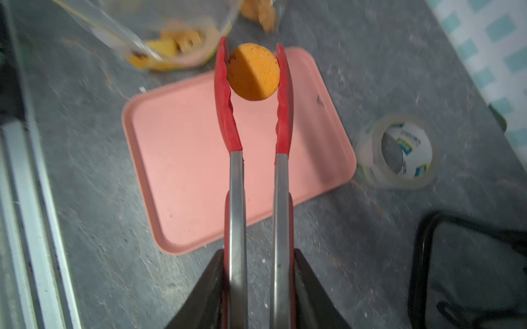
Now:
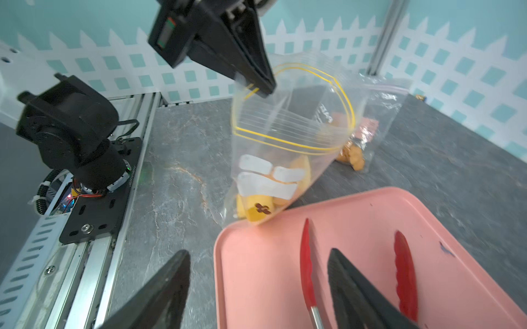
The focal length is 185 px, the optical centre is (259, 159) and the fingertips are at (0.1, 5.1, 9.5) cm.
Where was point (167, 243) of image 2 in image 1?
[80, 120]
